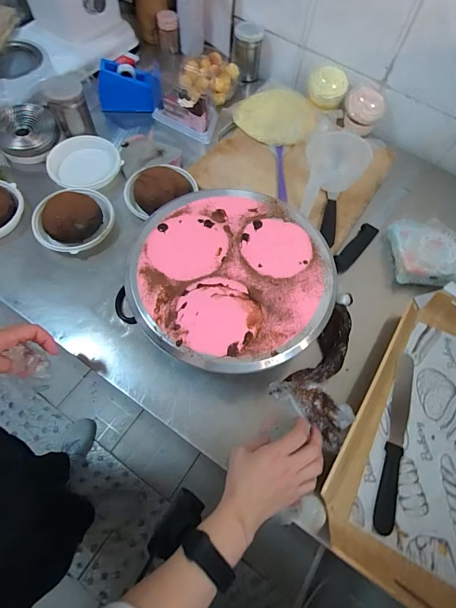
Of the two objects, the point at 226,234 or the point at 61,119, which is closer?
the point at 226,234

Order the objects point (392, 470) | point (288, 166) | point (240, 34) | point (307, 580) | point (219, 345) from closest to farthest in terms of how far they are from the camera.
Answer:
point (219, 345) < point (392, 470) < point (288, 166) < point (240, 34) < point (307, 580)

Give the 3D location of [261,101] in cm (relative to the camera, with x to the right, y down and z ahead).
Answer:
(7.8, -46.4, 77.8)

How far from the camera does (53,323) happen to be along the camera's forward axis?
1.881ft

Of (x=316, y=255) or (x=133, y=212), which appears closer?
(x=316, y=255)

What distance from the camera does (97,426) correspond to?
1.218 m

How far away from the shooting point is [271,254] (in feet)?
1.646

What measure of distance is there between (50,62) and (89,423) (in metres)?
1.045

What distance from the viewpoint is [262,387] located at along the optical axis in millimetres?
551

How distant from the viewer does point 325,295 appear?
478mm

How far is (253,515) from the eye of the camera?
0.410m

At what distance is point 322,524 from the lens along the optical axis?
0.486m

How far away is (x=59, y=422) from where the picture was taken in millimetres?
1220

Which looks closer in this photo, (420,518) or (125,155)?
(420,518)

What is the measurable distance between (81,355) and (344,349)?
421 mm

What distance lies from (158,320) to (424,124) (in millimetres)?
725

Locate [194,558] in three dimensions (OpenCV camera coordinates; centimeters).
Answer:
(-3.3, 26.2, 37.4)

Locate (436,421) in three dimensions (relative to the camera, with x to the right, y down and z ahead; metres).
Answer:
(0.323, 0.181, 0.534)

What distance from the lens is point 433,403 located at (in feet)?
1.792

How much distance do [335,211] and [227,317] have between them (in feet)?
1.209

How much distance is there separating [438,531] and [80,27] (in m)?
1.181

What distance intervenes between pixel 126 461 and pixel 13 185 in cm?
90.9

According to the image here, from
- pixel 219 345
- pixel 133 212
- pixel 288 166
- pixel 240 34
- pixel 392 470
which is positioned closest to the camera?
pixel 219 345
